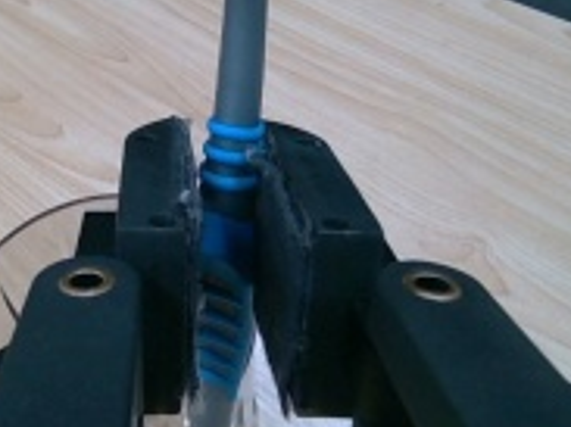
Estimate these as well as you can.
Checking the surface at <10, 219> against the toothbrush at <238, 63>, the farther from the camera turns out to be the surface at <10, 219>.
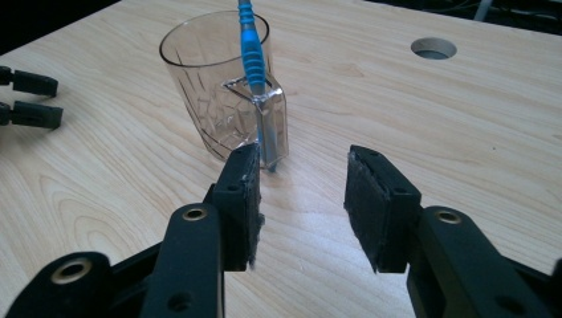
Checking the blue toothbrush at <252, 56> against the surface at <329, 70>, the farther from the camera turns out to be the surface at <329, 70>.
